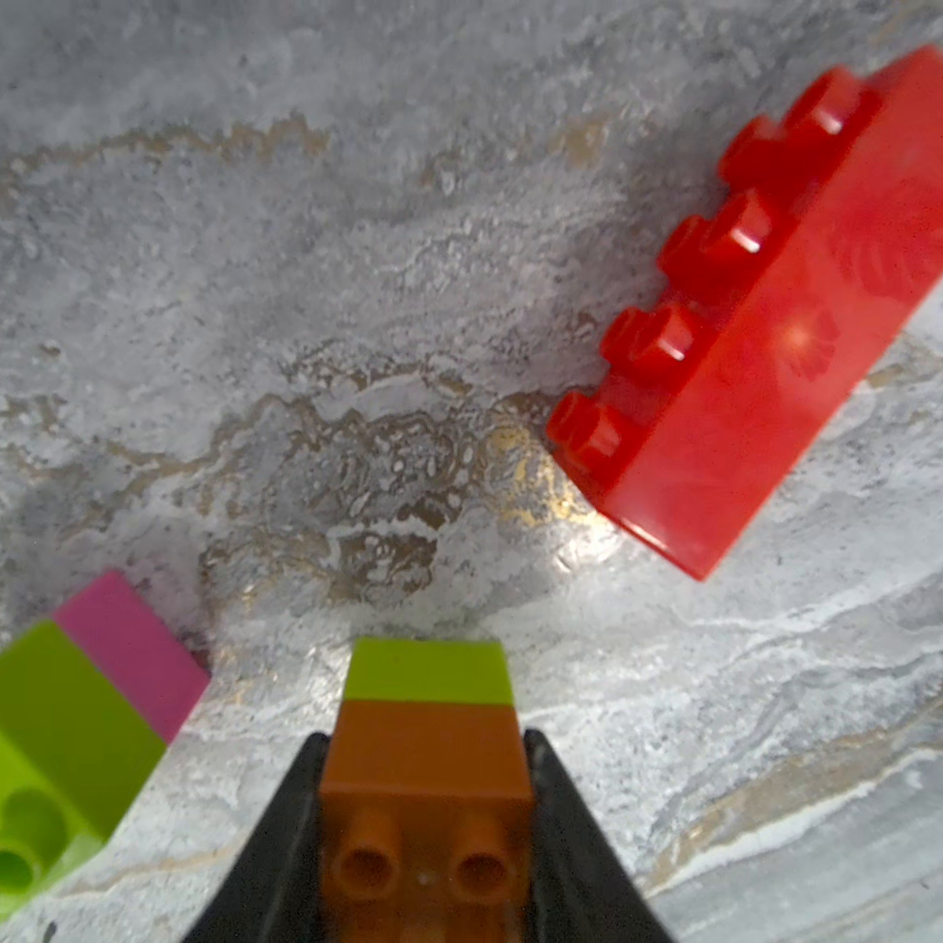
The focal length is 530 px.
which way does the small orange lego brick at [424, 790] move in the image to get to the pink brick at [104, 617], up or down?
Up
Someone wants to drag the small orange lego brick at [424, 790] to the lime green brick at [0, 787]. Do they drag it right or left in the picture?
Left
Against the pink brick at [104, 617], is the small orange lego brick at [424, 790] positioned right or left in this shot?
Right
